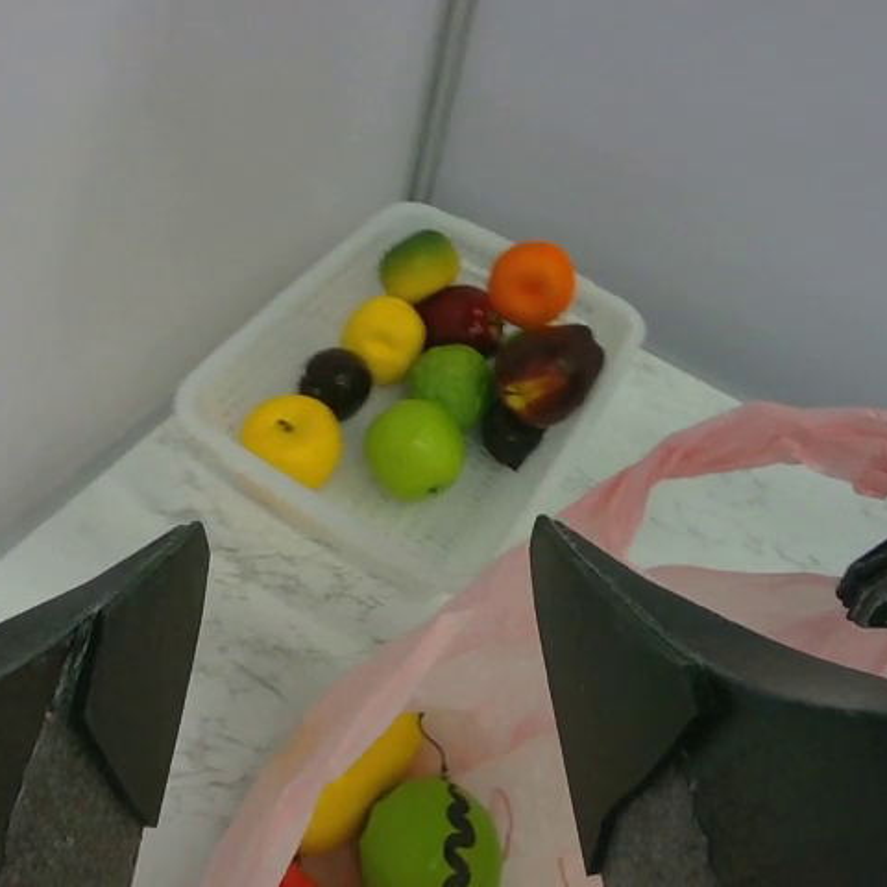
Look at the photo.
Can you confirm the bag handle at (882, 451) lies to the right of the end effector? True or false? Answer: true
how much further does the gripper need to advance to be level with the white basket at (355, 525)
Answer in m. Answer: roughly 0.179 m
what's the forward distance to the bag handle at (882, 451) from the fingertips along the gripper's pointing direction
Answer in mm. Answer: roughly 34 mm
